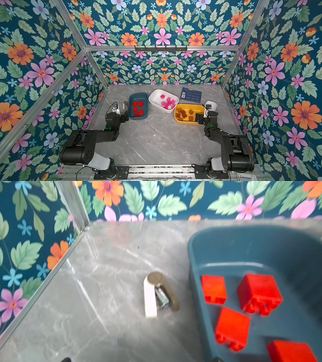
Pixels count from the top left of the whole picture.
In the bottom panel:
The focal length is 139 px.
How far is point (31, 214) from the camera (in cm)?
30.4
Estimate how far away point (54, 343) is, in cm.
19.3
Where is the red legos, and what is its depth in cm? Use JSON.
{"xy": [232, 326], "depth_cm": 16.8}
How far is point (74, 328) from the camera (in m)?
0.204
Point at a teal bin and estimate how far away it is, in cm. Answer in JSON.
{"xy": [254, 245], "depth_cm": 22.7}
